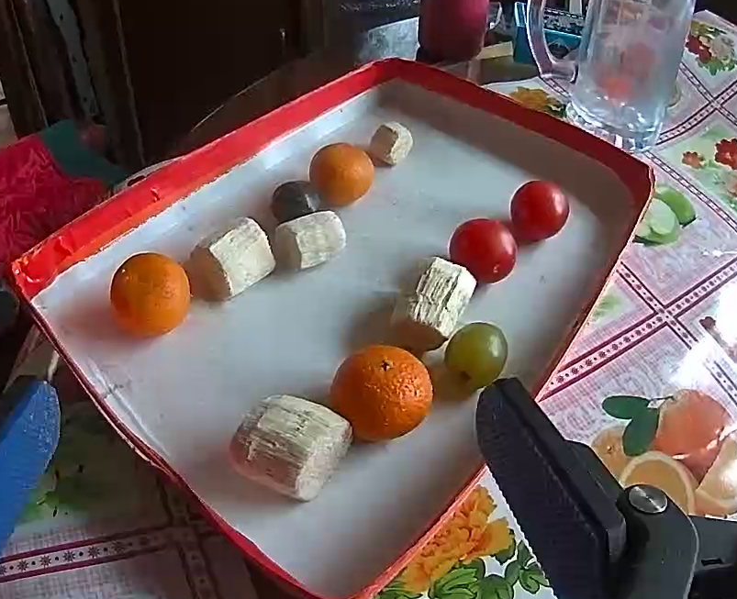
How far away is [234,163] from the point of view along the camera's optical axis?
0.31m

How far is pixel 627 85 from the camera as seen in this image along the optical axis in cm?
35.2

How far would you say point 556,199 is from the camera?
0.28 metres

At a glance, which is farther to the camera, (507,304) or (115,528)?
(507,304)

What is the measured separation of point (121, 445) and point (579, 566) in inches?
6.99

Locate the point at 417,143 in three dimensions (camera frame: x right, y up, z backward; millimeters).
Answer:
(33, 99, -355)

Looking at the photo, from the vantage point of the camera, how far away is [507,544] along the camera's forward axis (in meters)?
0.19

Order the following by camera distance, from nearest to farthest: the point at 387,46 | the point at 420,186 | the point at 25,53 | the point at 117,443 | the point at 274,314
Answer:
the point at 117,443 → the point at 274,314 → the point at 420,186 → the point at 387,46 → the point at 25,53

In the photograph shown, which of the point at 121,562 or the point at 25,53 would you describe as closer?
the point at 121,562

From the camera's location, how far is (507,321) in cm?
25.8

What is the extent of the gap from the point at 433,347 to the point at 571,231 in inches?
4.95

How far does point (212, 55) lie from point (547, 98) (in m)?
0.97

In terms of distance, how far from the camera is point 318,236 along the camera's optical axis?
0.851ft

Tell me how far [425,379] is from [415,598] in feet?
0.26

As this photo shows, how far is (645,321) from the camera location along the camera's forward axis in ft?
0.88

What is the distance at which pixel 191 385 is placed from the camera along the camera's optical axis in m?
0.22

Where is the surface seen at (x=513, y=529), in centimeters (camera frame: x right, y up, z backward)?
(5.6, -8.5, -19.3)

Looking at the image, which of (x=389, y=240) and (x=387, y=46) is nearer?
(x=389, y=240)

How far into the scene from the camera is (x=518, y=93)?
16.83 inches

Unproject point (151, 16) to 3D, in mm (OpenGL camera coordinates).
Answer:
(-454, 611, -1043)

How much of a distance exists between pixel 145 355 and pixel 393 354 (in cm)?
10.6

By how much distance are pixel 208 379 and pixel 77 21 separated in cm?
114.8

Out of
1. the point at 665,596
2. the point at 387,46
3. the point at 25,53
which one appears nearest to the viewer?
the point at 665,596
